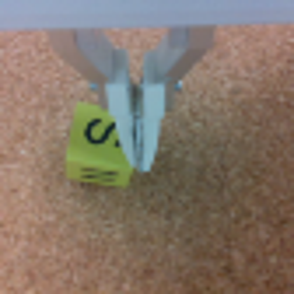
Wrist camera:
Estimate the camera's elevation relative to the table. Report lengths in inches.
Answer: About 8.1 in
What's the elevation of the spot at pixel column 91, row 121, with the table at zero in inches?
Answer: About 1.9 in
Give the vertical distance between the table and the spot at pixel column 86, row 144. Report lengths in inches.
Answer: About 1.8 in
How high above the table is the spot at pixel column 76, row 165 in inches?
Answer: About 1.4 in
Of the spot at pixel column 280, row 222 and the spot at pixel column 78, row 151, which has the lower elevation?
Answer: The spot at pixel column 280, row 222
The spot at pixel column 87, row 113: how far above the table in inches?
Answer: About 2.0 in
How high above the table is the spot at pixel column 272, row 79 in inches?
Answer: About 0.0 in
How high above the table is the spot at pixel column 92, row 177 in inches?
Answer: About 0.7 in
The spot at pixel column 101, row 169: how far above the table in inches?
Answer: About 1.4 in
